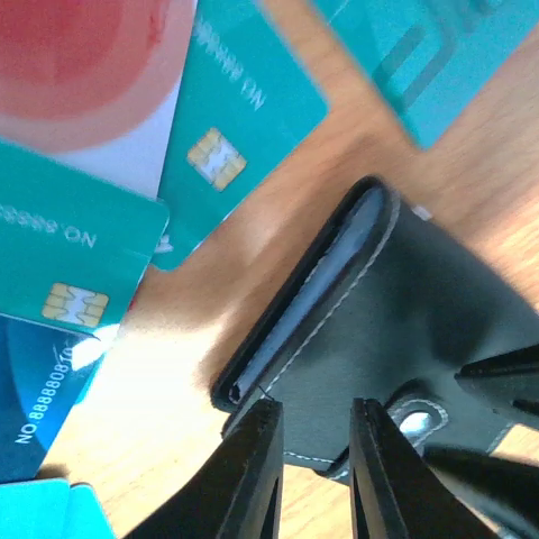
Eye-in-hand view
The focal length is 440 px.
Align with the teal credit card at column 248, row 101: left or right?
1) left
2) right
1) left
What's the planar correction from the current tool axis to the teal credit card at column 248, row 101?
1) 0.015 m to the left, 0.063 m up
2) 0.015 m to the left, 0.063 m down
1) 0.015 m to the left, 0.063 m up
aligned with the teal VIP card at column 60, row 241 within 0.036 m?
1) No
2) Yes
1) No
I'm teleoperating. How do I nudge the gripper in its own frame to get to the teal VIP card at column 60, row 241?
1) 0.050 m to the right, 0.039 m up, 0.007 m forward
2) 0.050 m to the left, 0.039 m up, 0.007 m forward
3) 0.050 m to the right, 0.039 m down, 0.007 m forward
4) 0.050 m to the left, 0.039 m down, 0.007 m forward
2) 0.050 m to the left, 0.039 m up, 0.007 m forward
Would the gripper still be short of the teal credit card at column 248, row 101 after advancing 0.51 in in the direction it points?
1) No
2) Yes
2) Yes
